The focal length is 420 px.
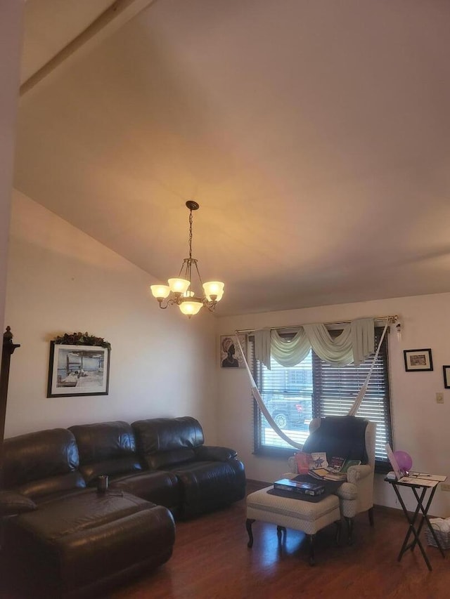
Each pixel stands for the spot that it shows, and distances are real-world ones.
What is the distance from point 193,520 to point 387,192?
3.59 m

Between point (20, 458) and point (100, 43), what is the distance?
3219 millimetres

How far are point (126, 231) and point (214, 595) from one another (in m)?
3.39

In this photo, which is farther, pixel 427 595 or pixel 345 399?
pixel 345 399

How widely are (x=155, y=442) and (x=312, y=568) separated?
6.89 ft

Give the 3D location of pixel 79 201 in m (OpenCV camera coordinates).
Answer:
(-1.46, -0.99, 4.23)

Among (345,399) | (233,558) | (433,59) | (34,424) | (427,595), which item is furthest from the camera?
(345,399)

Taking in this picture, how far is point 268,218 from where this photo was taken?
381 centimetres

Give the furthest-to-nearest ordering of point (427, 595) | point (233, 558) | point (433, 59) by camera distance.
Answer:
point (233, 558) → point (427, 595) → point (433, 59)

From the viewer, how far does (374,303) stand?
491 cm

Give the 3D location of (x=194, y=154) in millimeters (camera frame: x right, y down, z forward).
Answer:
(-235, -1113, 3219)

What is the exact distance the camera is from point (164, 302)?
5.57 meters

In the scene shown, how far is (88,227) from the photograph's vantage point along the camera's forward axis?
4688 millimetres

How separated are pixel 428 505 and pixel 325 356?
2011 mm

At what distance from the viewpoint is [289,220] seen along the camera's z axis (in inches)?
149

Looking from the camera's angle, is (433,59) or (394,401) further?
(394,401)

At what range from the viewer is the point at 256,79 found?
2.50 meters

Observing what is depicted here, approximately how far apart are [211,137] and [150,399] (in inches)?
135

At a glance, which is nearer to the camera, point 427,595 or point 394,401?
point 427,595

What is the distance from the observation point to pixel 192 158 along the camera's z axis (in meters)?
3.26

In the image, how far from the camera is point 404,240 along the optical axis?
3688 mm

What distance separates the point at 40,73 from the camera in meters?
2.71

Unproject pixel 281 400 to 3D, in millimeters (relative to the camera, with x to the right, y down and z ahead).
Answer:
(749, 1341, 5547)
